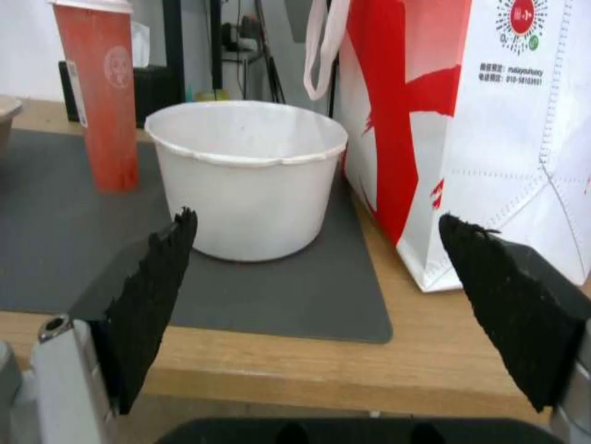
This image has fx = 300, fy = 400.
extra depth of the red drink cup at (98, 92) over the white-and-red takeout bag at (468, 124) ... 0.122 m
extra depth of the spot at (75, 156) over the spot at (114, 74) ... 0.159 m
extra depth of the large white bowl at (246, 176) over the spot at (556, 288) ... 0.192 m
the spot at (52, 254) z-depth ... 0.325 m
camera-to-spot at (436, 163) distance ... 0.260 m
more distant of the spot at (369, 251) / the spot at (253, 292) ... the spot at (369, 251)
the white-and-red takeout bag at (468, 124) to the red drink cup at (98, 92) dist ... 0.408 m
